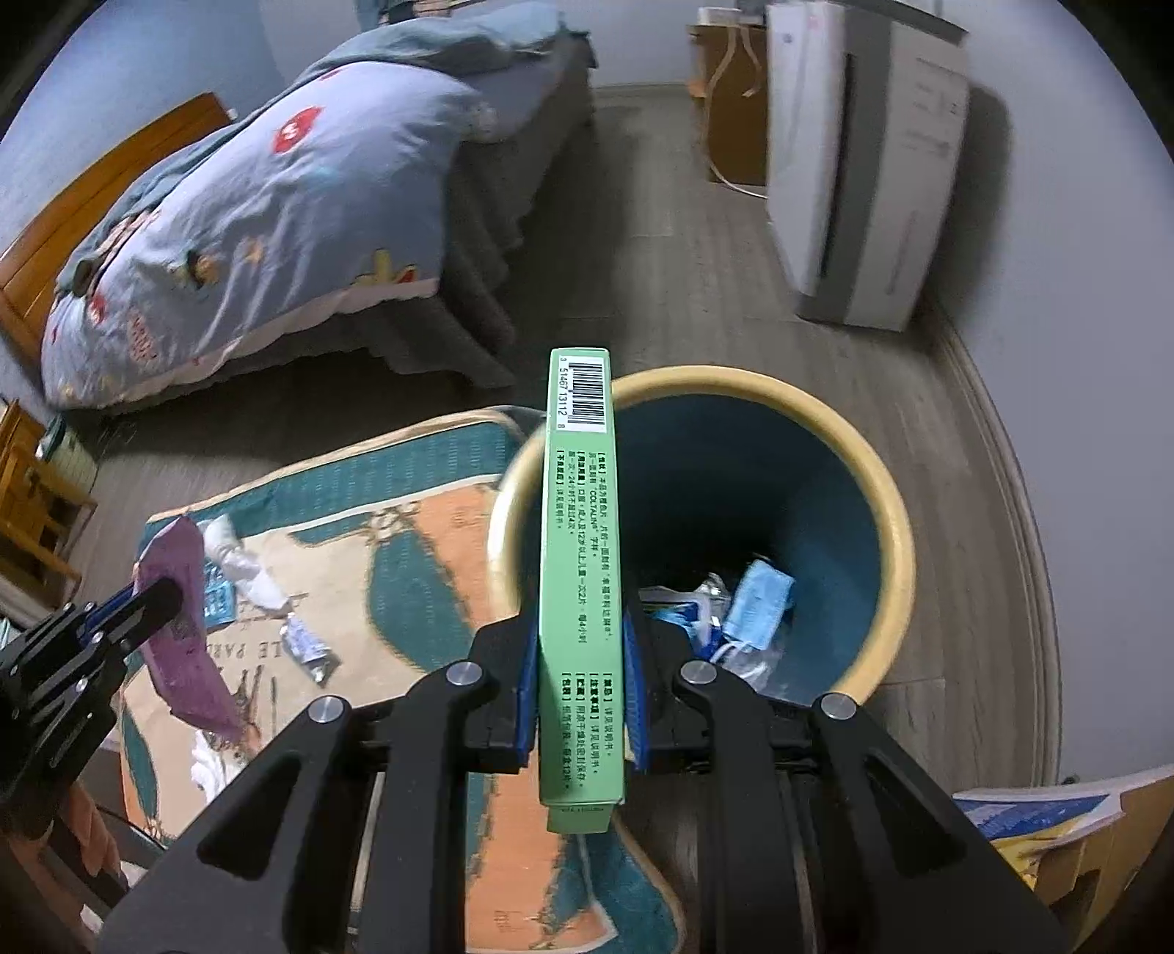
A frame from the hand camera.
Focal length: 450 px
Input: Seen from the camera, does reaching the blue face mask from its right put the hand between the small silver packet at (308, 646) and the blue face mask?
Output: no
Input: In a left-right flipped copy of this picture, which side would the small silver packet at (308, 646) be on relative to the blue face mask, left or right?
Output: right
